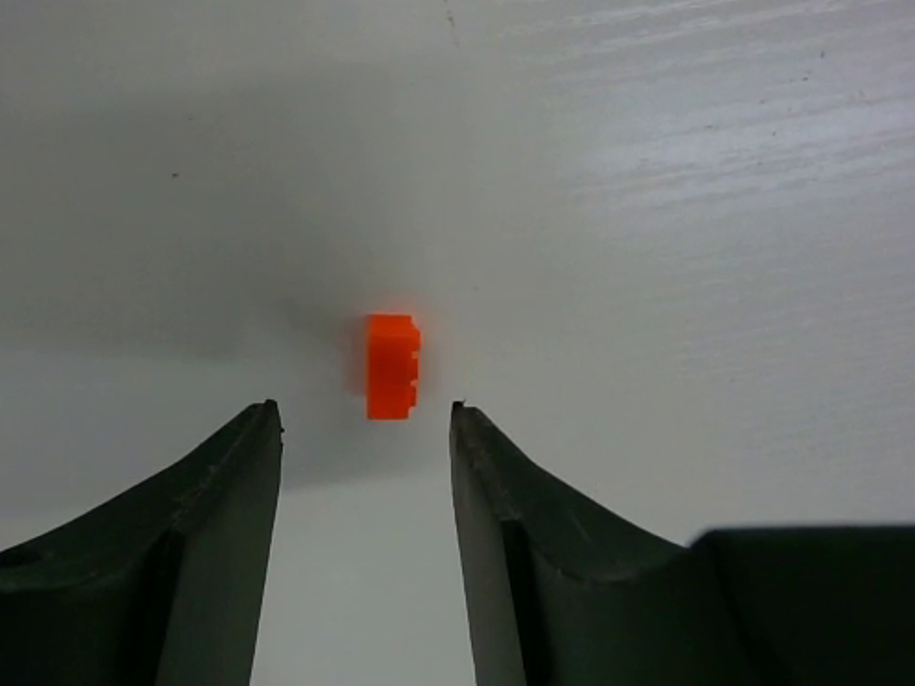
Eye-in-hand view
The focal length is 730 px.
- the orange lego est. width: 1.2 centimeters
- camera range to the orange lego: 15.8 centimeters
